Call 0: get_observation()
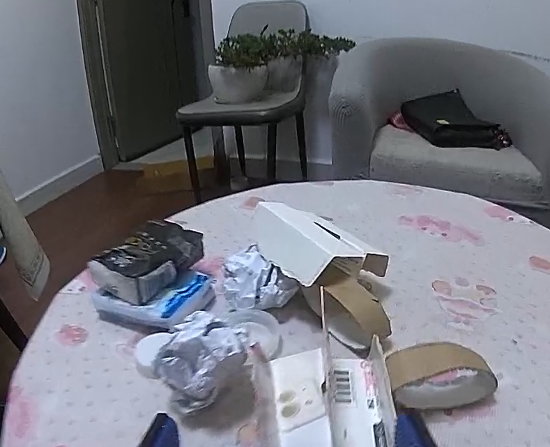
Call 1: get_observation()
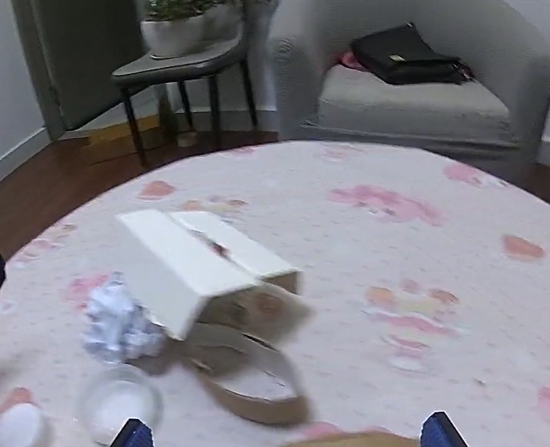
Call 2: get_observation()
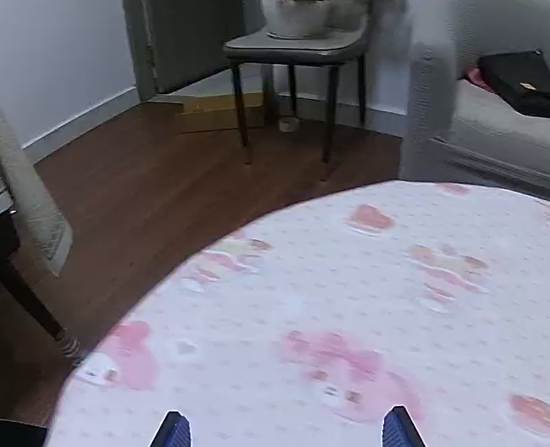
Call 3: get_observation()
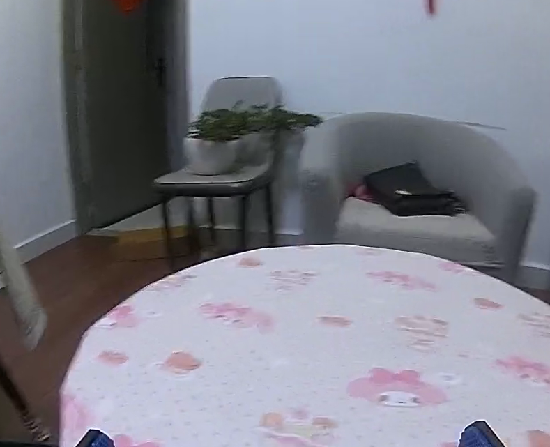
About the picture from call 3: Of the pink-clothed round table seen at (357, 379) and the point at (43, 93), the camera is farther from the point at (43, 93).
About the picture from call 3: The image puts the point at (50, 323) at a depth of 1415mm.
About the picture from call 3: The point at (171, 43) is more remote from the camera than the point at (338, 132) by 1528mm.
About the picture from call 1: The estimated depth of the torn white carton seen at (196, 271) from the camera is 181mm.
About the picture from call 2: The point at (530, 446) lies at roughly 149mm from the camera.
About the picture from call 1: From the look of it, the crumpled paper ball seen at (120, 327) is 189mm from the camera.
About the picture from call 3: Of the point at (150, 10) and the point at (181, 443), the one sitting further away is the point at (150, 10).
